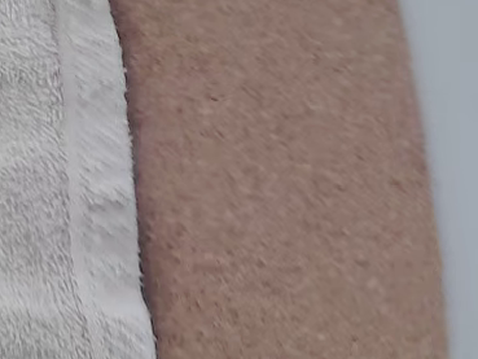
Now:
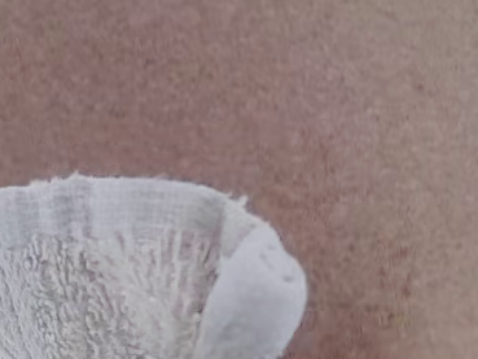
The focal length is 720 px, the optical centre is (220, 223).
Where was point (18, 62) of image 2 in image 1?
out of view
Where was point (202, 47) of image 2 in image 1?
out of view
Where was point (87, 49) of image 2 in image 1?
out of view
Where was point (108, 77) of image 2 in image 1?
out of view
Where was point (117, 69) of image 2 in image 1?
out of view
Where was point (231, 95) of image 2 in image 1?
out of view
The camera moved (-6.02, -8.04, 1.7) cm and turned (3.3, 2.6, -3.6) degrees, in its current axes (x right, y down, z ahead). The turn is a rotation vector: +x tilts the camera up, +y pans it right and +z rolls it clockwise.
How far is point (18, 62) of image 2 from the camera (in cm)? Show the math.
Same point in image 1: out of view, so can't triangulate
Depth by eye ≈ 19.3 cm
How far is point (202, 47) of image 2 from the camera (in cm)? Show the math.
Same point in image 1: out of view, so can't triangulate
Depth by eye ≈ 19.1 cm
